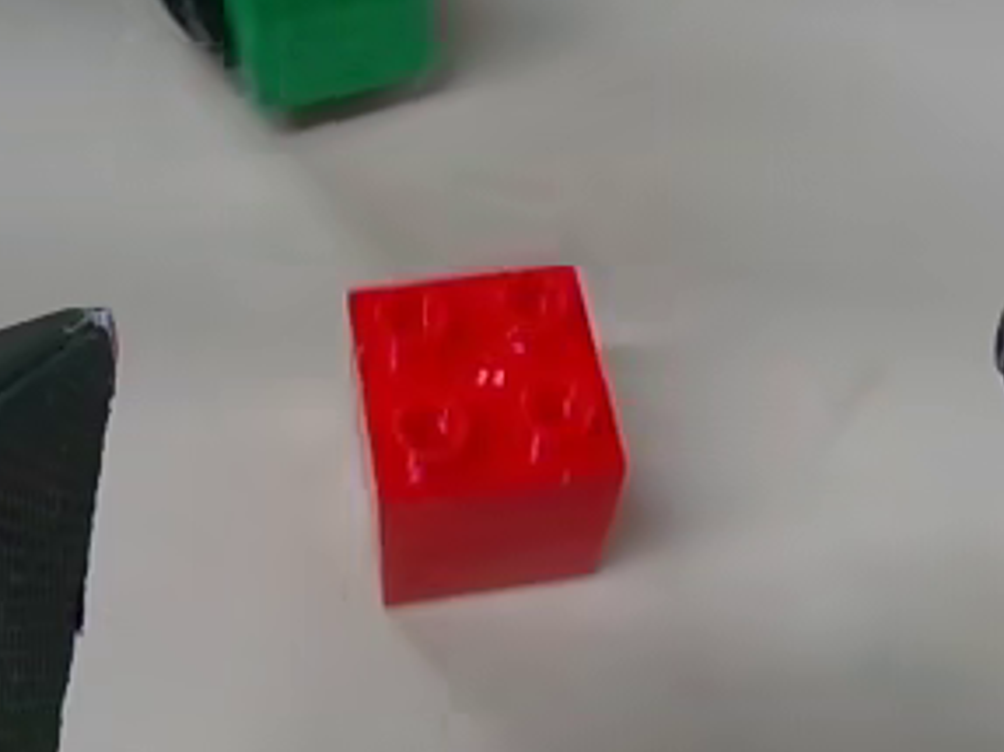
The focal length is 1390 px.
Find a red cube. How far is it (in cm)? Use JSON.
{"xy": [491, 428], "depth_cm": 14.9}
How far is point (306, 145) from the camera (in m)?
0.214
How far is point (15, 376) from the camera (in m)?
0.082
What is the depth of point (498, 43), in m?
0.226
